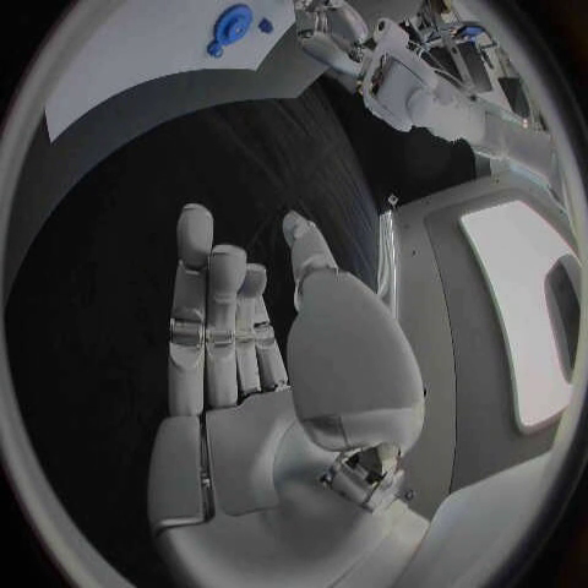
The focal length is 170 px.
- the surface at (346, 180) distance from the surface at (386, 194): 133.2 centimeters
- the surface at (240, 151) distance from viewpoint: 63.3 centimeters
- lens-to-surface at (386, 194) distance: 229.6 centimeters
